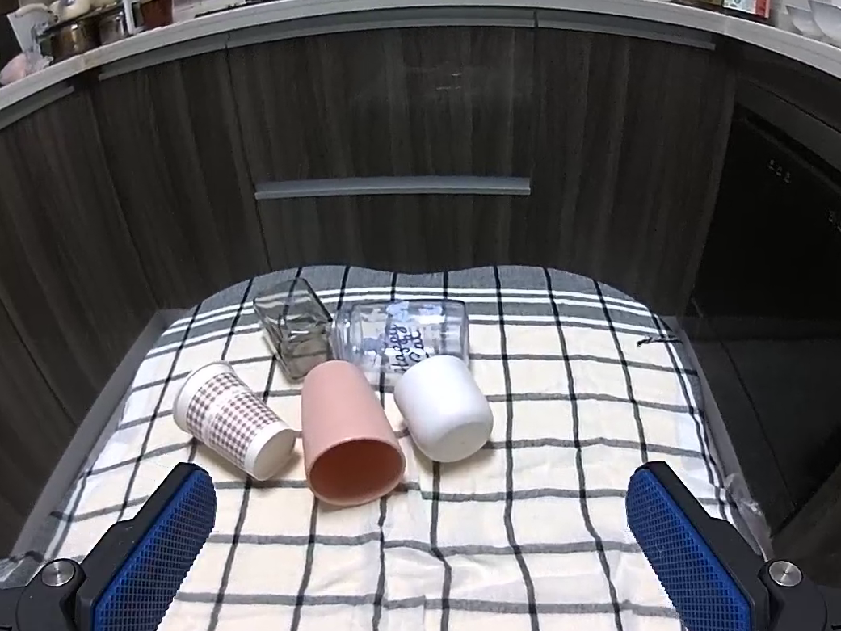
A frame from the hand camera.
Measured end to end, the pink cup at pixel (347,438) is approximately 115mm.
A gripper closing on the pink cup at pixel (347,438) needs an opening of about 64mm.
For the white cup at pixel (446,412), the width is 62mm.
